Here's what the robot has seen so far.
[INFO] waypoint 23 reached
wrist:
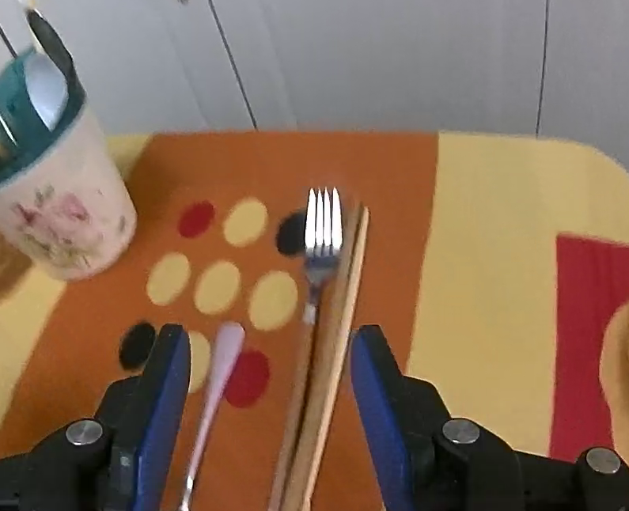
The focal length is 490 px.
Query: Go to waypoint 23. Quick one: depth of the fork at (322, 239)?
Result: I'd estimate 12.4 inches.
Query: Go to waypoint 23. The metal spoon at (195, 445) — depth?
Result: About 9.9 inches from the camera.
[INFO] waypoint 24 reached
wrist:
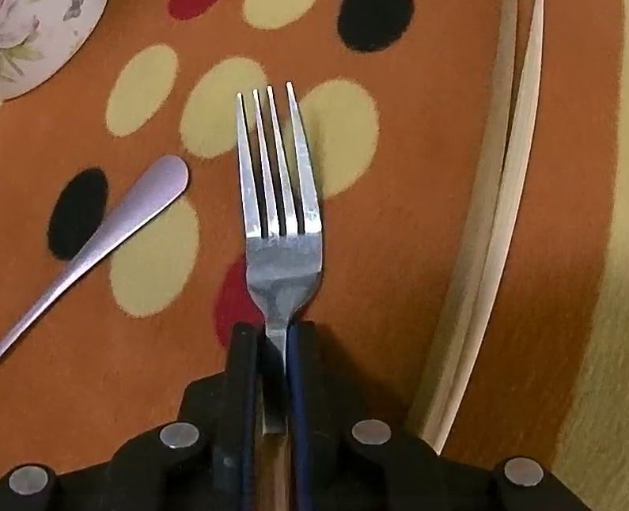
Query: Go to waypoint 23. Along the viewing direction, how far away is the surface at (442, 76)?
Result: Around 24.2 inches.
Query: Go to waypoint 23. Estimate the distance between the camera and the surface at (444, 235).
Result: I'd estimate 12.0 inches.
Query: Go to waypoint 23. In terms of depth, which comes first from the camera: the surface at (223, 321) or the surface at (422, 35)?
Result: The surface at (223, 321), it seems.
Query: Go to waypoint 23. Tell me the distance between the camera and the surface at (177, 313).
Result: Around 12.1 inches.
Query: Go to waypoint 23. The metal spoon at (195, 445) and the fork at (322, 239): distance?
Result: Around 5.9 inches.
